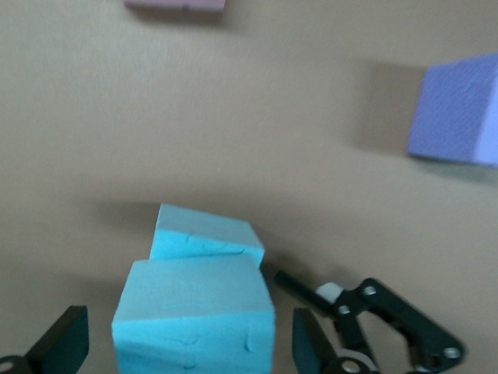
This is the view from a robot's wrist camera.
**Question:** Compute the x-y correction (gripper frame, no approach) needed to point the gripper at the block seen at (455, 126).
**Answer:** right 15.1 centimetres / up 9.2 centimetres

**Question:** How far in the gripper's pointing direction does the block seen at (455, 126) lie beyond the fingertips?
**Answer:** around 4.5 centimetres

